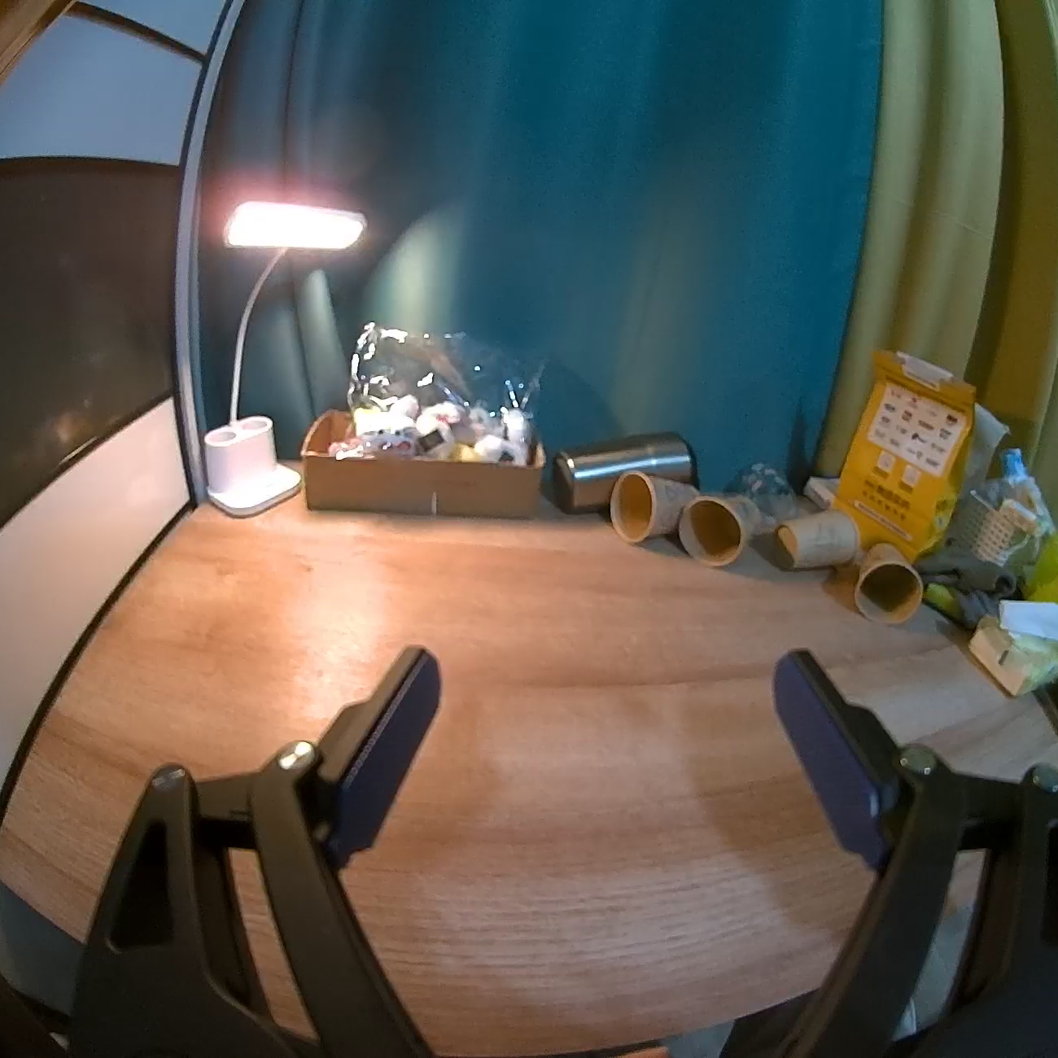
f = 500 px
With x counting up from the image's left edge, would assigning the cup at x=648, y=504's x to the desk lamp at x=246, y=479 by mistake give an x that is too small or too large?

too large

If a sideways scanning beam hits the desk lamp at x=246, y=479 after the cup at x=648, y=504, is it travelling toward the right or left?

left

